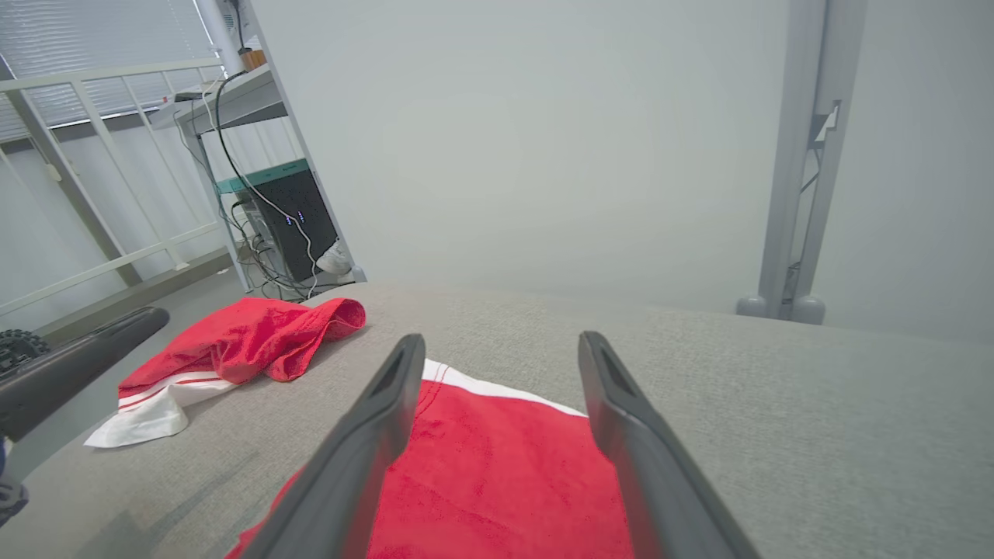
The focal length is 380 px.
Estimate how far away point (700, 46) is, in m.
0.468
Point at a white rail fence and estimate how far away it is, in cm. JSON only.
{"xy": [122, 72], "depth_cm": 214.0}
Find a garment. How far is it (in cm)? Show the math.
Position in the image: (260, 336)
Edges: (118, 407), (352, 300)
Span in the image = sqrt((352 - 118)^2 + (407 - 300)^2) = 257 px
Actual span ≈ 25.0 cm
Depth = focal length * actual span / span in the image = 380 * 25.0 / 257 = 37.0 cm
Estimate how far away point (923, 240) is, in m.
0.446
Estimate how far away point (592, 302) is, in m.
0.415
